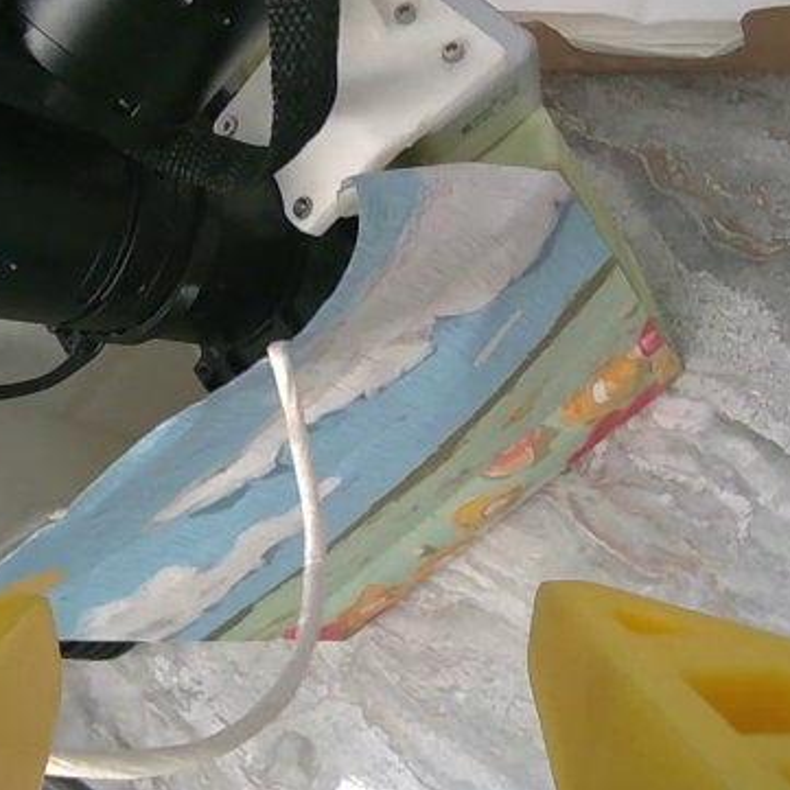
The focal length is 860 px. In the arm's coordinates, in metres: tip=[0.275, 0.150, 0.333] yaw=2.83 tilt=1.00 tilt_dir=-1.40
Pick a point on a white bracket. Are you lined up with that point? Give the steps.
White bracket: pixel (412, 106)
Going straight down, the gripper lands at: (771, 645)
Offset right in the image ≈ -0.021 m
Offset up in the image ≈ 0.128 m
Image right, in the arm's axes = (cos(yaw), sin(yaw)) = (cos(2.83), sin(2.83)) = (-0.952, 0.307)
Image up, in the arm's axes = (-sin(yaw), cos(yaw)) = (-0.307, -0.952)
Move = offset right × image right + offset up × image up = -0.021 × (-0.952, 0.307) + 0.128 × (-0.307, -0.952) = (-0.019, -0.128) m
New position = tip + move = (0.275, 0.150) + (-0.019, -0.128) = (0.256, 0.022) m
Distance to move = √((-0.019)² + (-0.128)²) = 0.129 m
Lined up (within 0.02 m)? 0.129 ≥ 0.02, so no
